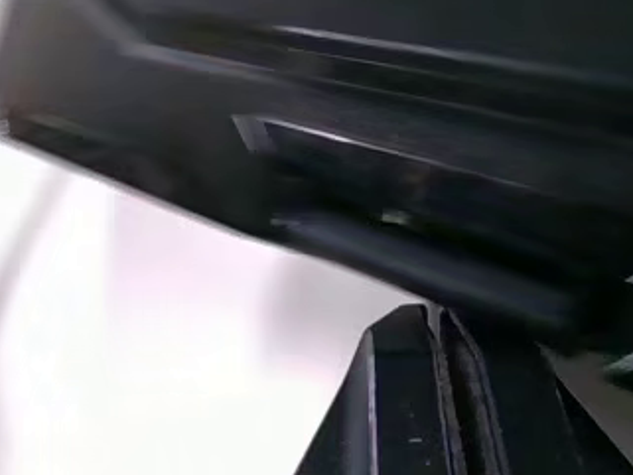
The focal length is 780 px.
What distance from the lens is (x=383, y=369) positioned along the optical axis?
74 mm

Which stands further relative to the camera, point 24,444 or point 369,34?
point 24,444

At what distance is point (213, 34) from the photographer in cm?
8.5

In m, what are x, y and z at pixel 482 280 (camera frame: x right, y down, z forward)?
(0.015, 0.004, 0.069)

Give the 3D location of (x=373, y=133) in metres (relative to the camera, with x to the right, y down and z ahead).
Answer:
(0.005, -0.010, 0.073)

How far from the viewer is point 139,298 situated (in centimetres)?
14.3

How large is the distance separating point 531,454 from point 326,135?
0.035 meters

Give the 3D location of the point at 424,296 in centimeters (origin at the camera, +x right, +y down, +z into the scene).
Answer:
(1.0, 0.6, 7.3)

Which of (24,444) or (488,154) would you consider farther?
(24,444)

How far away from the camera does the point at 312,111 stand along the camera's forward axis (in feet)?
0.253

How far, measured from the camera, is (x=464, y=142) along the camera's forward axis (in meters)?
0.069

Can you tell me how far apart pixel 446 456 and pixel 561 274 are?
0.060ft

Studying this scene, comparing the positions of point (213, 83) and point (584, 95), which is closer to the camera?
point (584, 95)

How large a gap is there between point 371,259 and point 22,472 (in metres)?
0.116

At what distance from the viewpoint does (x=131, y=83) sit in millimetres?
92

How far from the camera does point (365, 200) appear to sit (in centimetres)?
7.6

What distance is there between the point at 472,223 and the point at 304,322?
53 millimetres

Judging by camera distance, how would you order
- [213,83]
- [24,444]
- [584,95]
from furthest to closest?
[24,444], [213,83], [584,95]

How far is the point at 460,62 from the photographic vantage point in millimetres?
69

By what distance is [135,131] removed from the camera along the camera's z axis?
0.091 m

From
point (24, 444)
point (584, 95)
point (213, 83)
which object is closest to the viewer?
point (584, 95)

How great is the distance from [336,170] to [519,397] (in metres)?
0.027
